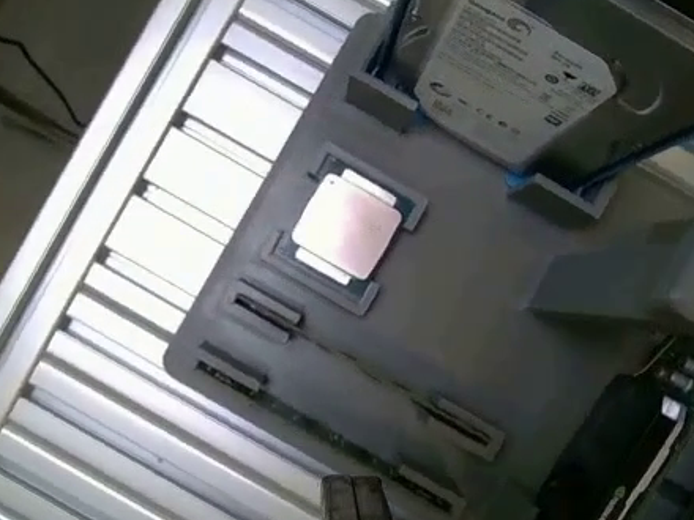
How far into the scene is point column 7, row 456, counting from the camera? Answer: Roughly 0.30 meters
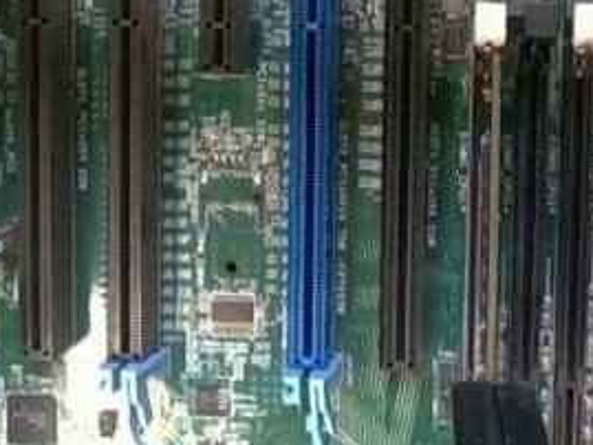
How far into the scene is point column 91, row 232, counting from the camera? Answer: Roughly 0.21 meters
